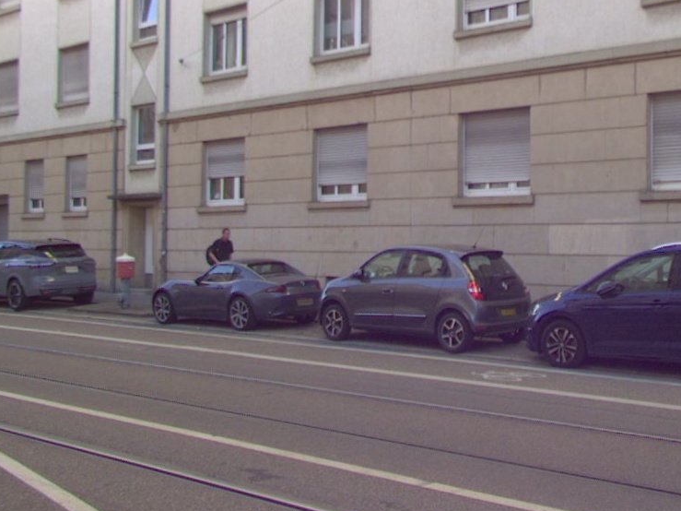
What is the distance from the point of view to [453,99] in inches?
710

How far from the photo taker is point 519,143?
17172 millimetres

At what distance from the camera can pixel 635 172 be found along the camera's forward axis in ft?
49.9

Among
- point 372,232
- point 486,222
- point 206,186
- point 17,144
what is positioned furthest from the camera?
point 17,144

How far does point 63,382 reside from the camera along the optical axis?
10435 millimetres

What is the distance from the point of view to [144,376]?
1090 centimetres

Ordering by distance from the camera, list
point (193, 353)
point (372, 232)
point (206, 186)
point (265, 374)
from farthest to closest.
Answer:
point (206, 186)
point (372, 232)
point (193, 353)
point (265, 374)

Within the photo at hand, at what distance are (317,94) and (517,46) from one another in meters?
5.35

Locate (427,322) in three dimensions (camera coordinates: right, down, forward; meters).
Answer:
(1.30, 0.97, 13.63)

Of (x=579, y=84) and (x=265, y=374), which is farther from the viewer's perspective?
(x=579, y=84)

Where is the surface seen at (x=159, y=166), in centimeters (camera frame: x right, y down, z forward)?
(-472, -231, 2516)

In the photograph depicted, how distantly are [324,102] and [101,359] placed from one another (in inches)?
386

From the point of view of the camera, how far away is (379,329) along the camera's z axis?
14427 mm

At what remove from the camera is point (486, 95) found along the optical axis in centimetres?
1749

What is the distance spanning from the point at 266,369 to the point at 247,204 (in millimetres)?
11649

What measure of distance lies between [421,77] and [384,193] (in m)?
2.50

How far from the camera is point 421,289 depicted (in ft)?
45.1

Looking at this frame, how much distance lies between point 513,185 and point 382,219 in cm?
322

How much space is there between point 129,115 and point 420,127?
10.7 m

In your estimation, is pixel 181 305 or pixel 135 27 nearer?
pixel 181 305

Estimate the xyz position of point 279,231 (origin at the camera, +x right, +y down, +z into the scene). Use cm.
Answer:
(-137, -54, 2173)

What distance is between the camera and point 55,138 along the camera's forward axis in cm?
2887

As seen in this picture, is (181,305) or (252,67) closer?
(181,305)
